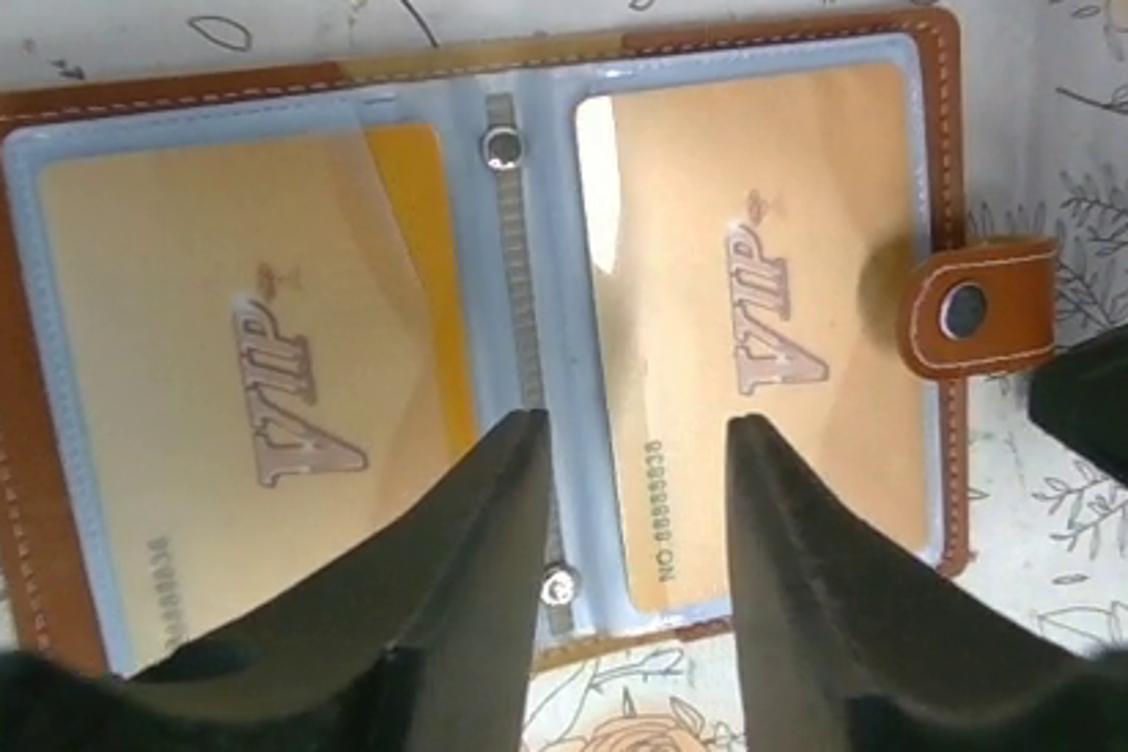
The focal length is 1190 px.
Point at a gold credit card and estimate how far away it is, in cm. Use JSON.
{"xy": [750, 193], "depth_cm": 19.3}
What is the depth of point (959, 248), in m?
0.195
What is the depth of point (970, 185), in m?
0.211
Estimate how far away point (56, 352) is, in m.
0.168
